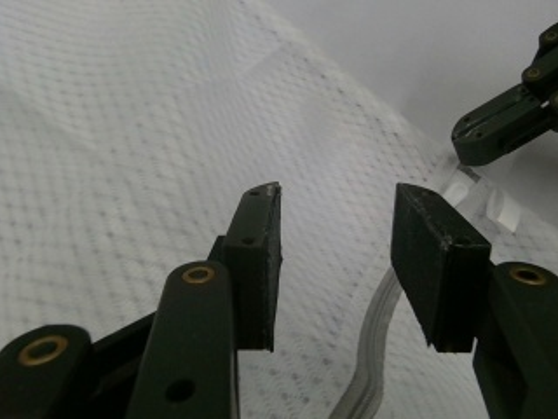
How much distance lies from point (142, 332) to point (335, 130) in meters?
0.161

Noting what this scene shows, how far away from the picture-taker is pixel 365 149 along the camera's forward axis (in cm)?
20.5

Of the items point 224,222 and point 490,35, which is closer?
point 224,222

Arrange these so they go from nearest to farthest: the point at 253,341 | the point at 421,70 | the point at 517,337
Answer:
the point at 517,337 → the point at 253,341 → the point at 421,70

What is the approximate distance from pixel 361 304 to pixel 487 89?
0.184 meters

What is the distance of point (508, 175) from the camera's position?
0.731 ft

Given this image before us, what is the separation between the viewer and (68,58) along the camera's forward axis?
0.182m

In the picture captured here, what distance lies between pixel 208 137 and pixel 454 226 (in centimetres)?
13.2

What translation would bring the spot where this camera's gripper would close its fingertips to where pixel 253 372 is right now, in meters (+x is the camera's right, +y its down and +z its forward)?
(-0.026, 0.056, 0.032)

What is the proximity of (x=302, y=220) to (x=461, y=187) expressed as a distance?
0.319ft

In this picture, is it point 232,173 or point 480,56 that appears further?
point 480,56

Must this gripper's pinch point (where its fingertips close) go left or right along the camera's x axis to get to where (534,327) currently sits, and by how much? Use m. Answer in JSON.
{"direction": "right", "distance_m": 0.023}

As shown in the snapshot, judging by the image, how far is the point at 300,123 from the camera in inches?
7.89

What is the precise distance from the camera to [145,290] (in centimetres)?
14.7

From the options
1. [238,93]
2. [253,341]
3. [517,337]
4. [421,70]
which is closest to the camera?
[517,337]

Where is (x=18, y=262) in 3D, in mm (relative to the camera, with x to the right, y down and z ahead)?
(-94, 19, 141)

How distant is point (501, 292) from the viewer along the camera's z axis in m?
0.066

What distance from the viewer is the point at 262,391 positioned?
0.466 feet

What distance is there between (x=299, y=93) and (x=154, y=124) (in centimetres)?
8.0

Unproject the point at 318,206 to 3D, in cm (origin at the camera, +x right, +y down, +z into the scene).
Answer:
(1.9, -0.1, 18.2)

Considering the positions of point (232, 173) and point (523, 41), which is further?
point (523, 41)

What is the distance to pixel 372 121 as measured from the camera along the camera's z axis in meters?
0.214

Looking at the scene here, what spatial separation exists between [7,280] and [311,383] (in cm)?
11.7

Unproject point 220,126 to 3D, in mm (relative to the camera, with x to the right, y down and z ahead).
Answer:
(-28, -41, 187)

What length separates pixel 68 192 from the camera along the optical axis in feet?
0.509

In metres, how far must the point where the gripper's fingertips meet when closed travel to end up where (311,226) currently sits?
0.065

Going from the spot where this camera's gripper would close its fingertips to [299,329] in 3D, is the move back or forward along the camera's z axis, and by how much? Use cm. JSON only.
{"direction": "forward", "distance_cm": 4.3}
